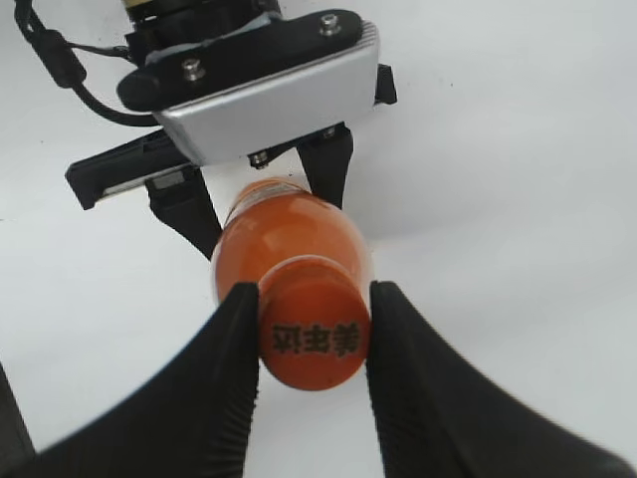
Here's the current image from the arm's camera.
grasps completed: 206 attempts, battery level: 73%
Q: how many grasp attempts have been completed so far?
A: 206 grasp attempts have been completed.
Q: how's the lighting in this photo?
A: it's bright and fairly even, with only soft shadows.
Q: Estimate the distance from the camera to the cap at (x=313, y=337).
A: About 0.119 m.
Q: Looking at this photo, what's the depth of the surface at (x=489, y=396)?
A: About 0.073 m.
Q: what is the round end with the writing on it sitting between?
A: two dark gripper fingers
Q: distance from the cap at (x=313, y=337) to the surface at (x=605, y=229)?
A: About 0.357 m.
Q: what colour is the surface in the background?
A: white or very pale grey
